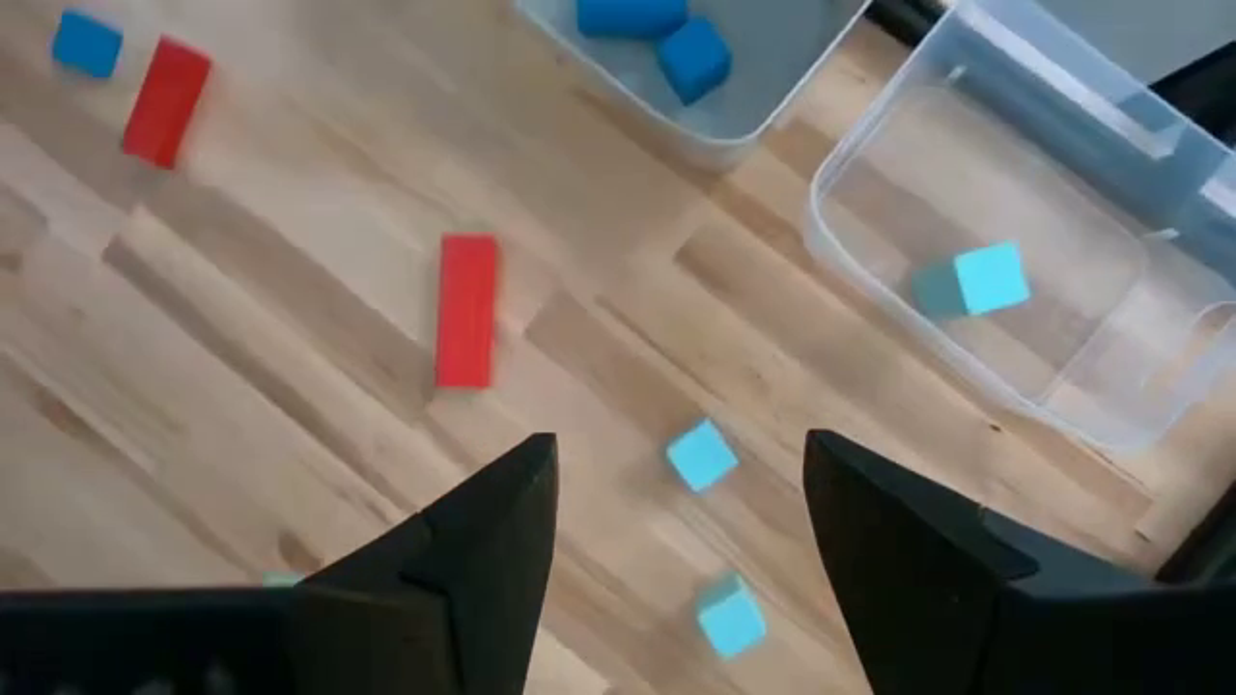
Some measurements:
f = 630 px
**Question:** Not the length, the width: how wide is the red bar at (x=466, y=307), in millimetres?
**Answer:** Maybe 35 mm.

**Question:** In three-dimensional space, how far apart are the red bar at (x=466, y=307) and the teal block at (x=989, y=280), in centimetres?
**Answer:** Best guess: 28.5 cm.

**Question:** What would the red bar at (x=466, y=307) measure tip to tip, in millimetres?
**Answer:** It measures roughly 94 mm.

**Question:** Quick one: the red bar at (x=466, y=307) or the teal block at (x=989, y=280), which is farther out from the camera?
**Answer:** The more distant is the red bar.

